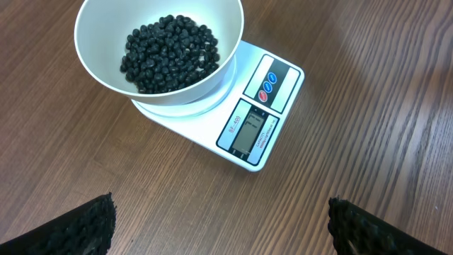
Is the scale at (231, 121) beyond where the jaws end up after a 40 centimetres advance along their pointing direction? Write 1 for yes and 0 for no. 0
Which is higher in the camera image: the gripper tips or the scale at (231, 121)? In the camera image, the scale at (231, 121) appears higher than the gripper tips.
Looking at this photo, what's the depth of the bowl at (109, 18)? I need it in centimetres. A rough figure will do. 26 centimetres.
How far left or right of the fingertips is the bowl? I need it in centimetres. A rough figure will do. About 13 centimetres left.
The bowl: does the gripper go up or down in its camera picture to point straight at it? Shift up, then it points at the bowl.
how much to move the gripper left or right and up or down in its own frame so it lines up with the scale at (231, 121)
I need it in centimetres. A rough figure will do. Move the gripper 1 centimetre right and 4 centimetres down.
